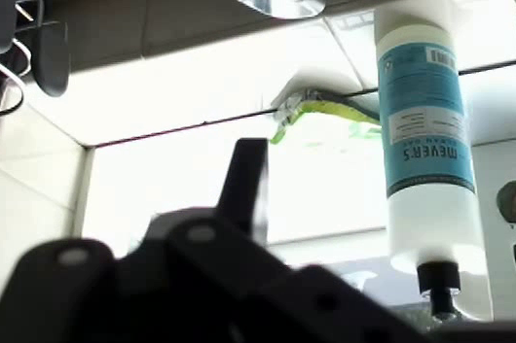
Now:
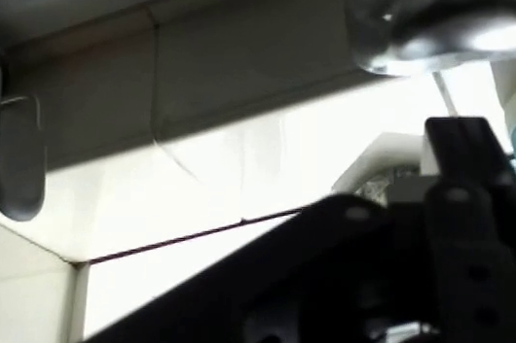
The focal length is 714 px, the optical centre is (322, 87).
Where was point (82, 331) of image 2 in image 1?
[86, 194]
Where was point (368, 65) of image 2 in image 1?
[265, 11]
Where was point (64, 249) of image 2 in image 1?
[78, 135]
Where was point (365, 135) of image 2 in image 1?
[291, 65]
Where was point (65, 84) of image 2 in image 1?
[85, 15]
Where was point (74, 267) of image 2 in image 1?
[84, 149]
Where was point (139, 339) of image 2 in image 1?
on the gripper
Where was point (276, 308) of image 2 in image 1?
on the gripper
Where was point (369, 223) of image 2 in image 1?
on the gripper
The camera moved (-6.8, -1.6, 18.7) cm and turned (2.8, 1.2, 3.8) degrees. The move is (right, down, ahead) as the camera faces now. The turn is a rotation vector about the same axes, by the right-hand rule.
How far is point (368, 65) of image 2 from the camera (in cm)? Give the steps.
In image 1: (265, 11)
Lens distortion: small
With the camera's turn undone = (265, 11) rotated by (-2.8, -1.2, -3.8) degrees = (246, 50)
Shift in x = 246 - 368 = -122 px
Pixels from centre = 246 - 322 = -76 px
Depth = (focal length * move right - pixels from centre * move ahead) / shift = (714 * (-6.8) - (-76) * 18.7) / (-122) = (-4855.2 - (-1421.2)) / (-122) = -3434 / (-122) = 28.1 cm
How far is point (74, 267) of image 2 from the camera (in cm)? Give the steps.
In image 1: (84, 149)
Lens distortion: small
With the camera's turn undone = (84, 149) rotated by (-2.8, -1.2, -3.8) degrees = (72, 201)
Shift in y = 201 - 267 = -66 px
Pixels from centre = 201 - 87 = 114 px
Depth = (focal length * move down - pixels from centre * move ahead) / shift = (714 * (-1.6) - 114 * 18.7) / (-66) = (-1142.4 - 2131.8) / (-66) = -3274.2 / (-66) = 49.6 cm
